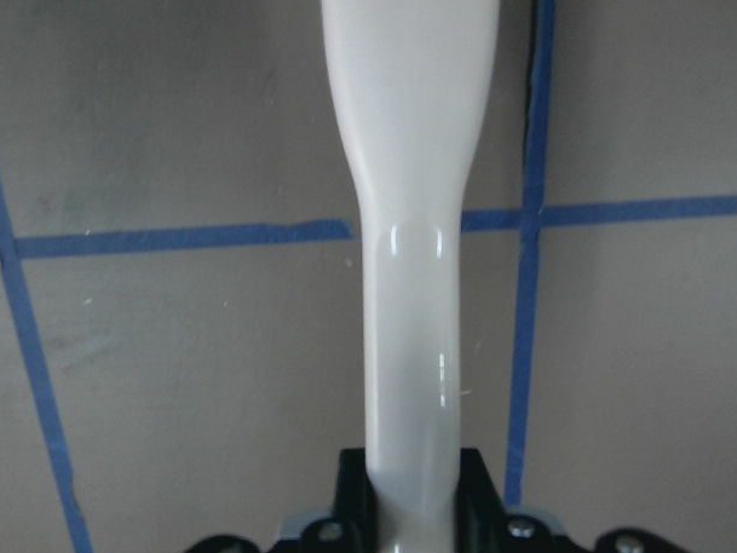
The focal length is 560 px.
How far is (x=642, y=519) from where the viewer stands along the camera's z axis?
32.2 cm

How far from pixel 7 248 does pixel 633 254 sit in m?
0.287

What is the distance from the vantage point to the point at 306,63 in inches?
9.09

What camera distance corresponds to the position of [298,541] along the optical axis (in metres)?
0.111

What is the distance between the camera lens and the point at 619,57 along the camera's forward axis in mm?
235

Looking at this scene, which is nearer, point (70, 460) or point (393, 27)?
point (393, 27)

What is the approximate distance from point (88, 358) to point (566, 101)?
24.9 centimetres

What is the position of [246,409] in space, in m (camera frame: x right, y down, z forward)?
(-0.062, 0.067, 0.283)

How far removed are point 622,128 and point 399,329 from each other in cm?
17.4

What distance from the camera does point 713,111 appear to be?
246mm

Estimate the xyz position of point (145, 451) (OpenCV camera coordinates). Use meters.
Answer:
(-0.115, 0.091, 0.288)

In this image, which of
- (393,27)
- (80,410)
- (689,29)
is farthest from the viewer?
(80,410)

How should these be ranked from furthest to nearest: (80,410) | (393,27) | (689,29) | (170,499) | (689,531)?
(689,531), (170,499), (80,410), (689,29), (393,27)

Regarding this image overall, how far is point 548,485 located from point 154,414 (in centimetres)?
21.5

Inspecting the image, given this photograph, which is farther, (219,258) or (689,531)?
(689,531)

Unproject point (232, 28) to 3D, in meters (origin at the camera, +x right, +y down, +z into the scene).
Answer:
(-0.054, -0.099, 0.225)

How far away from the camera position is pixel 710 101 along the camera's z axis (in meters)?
0.244

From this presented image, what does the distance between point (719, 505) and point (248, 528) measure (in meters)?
0.269

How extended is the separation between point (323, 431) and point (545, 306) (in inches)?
5.05

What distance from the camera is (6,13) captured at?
0.219m

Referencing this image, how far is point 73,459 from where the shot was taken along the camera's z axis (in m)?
0.287

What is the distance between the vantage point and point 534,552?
0.105 metres

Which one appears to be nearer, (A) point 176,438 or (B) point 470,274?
(B) point 470,274
